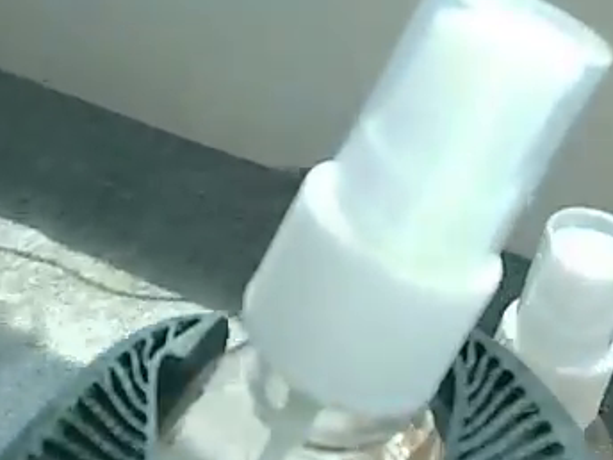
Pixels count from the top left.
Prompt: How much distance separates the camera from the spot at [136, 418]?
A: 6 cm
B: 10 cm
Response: B

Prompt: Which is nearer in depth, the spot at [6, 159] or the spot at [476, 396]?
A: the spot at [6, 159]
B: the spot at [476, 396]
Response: B

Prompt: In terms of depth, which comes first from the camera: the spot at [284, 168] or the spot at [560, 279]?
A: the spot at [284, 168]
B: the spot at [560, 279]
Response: B

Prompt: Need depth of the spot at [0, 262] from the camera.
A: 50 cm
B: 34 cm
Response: B

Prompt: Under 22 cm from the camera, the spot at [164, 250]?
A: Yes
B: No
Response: B

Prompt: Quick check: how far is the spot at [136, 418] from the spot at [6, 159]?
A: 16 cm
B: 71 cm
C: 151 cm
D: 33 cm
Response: D

